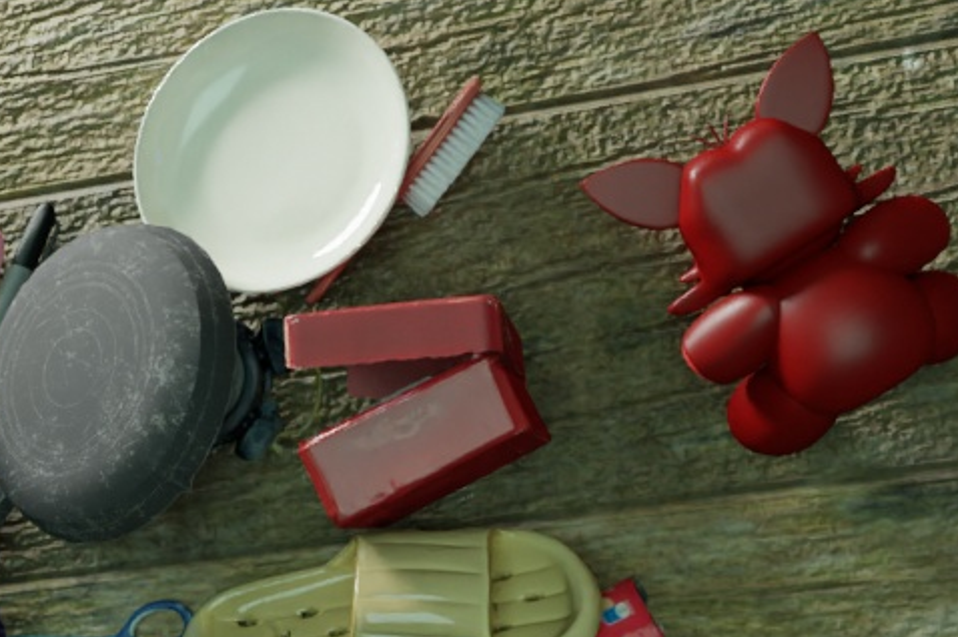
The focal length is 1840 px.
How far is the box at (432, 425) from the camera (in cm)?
105.1
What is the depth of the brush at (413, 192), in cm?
112.7
